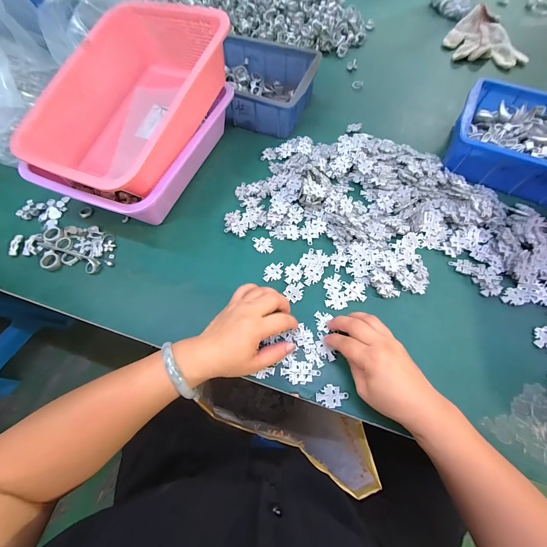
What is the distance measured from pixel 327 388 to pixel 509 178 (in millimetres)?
439

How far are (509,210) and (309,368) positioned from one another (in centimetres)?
40.9

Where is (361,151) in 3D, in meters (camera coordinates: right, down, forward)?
(0.150, -0.209, 0.431)

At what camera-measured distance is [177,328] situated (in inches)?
13.50

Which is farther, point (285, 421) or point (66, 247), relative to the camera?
point (285, 421)

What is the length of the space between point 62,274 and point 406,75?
792 mm

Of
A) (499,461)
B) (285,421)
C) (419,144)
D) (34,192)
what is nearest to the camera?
(499,461)

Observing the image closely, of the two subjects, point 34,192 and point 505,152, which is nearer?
point 505,152

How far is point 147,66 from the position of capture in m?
0.44

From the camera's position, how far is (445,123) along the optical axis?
50.7 cm

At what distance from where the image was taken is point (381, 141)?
18.25 inches

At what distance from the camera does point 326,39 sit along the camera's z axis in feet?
1.91

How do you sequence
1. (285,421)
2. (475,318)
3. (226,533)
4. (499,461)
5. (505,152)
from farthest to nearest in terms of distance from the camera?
(285,421) > (505,152) > (475,318) > (499,461) > (226,533)

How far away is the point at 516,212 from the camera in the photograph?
1.286 feet

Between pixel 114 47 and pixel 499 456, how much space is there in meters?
0.71

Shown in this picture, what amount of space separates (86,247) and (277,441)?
1.380 ft

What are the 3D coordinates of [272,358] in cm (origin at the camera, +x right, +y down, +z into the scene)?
(-0.2, 9.8, 29.0)

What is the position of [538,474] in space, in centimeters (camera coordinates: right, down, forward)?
(28.6, 21.6, 27.1)

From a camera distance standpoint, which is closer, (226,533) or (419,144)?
(226,533)

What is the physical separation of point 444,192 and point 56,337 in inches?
53.18

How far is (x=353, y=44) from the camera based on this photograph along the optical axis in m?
0.61

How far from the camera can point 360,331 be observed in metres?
0.29

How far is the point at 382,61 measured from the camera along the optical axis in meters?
0.59
